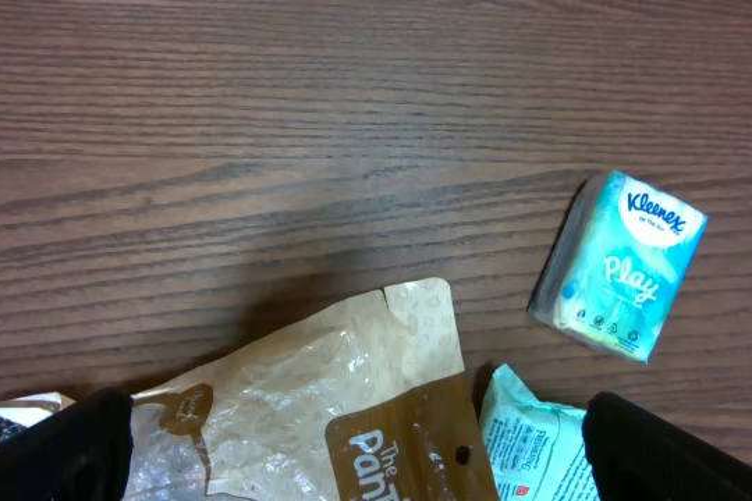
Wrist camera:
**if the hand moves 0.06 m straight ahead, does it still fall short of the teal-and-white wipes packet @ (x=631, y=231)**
yes

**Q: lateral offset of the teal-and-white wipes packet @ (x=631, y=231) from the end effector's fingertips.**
Measured left/right from the fingertips, the teal-and-white wipes packet @ (x=631, y=231) sits 114 mm to the right.

